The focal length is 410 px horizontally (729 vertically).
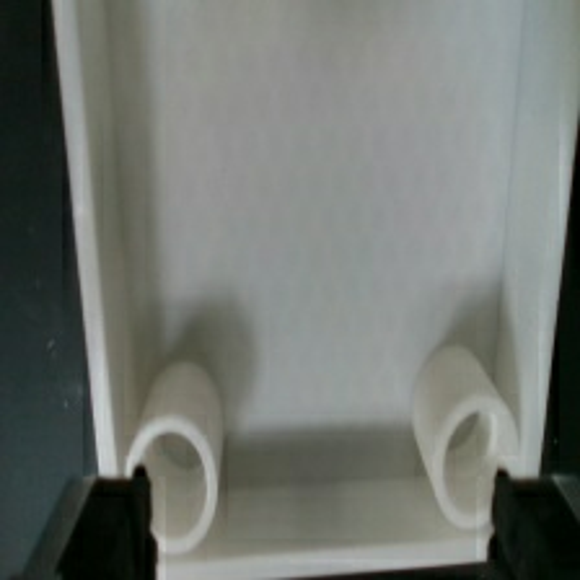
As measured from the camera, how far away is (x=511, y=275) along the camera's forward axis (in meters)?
0.17

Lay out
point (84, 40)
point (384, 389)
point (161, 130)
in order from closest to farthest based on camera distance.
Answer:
point (84, 40) → point (161, 130) → point (384, 389)

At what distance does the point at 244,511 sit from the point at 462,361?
95 mm

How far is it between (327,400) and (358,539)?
3.4 centimetres

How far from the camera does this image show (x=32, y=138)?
150mm

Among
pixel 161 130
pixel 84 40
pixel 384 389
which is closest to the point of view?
pixel 84 40

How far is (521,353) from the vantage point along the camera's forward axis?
162mm

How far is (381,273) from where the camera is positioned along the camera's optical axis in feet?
0.55

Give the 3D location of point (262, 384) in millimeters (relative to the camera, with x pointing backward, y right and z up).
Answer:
(-170, -13, -23)

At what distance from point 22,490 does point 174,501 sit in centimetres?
7.0

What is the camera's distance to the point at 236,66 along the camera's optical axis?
15.0 centimetres

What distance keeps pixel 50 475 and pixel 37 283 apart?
47 millimetres

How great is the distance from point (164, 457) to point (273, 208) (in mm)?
72

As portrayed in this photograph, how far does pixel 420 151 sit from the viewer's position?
16.0 centimetres

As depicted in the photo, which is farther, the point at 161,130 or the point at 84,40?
the point at 161,130

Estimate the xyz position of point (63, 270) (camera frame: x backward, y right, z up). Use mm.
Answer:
(-158, -89, 3)

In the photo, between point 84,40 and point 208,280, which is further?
point 208,280

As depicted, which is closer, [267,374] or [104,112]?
[104,112]

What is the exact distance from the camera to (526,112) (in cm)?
15.5

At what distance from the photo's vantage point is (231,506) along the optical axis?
16.8 cm

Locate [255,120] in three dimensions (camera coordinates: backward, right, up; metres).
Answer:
(-0.154, -0.015, 0.035)

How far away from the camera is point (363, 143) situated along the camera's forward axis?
0.519 feet
